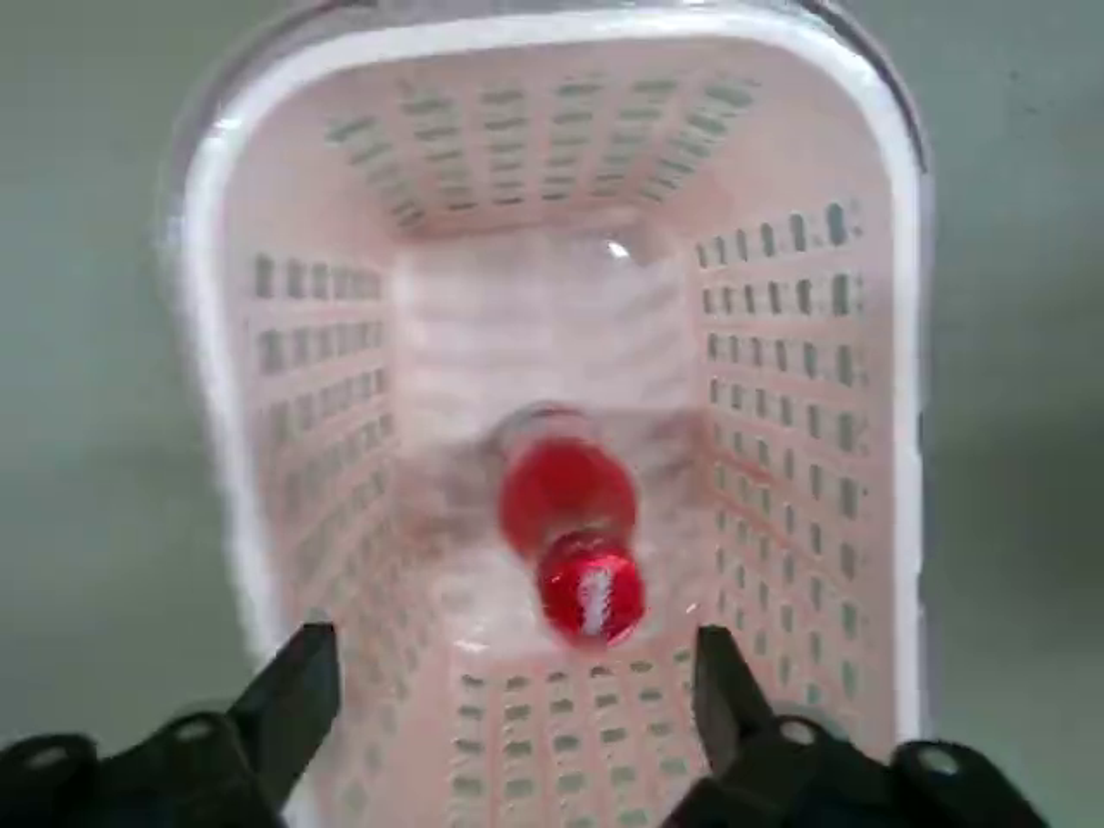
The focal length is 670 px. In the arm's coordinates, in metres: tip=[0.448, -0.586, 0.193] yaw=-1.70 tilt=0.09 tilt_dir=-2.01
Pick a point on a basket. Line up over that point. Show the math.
Basket: at (646, 216)
Going straight down, the gripper lands at: (517, 562)
Gap right in the picture ≈ 0.067 m
Gap up in the picture ≈ 0.125 m
Picture right, in the arm's axes = (cos(yaw), sin(yaw)) = (cos(-1.70), sin(-1.70)) = (-0.129, -0.992)
Picture up, in the arm's axes = (-sin(yaw), cos(yaw)) = (0.992, -0.129)
Move = gap right × picture right + gap up × picture up = 0.067 × (-0.129, -0.992) + 0.125 × (0.992, -0.129) = (0.115, -0.083) m
Goal = tip + move = (0.448, -0.586) + (0.115, -0.083) = (0.563, -0.669) m
Length of the move = √(0.115² + (-0.083)²) = 0.142 m
Lined up before moving (within 0.02 m)? 0.142 ≥ 0.02, so no
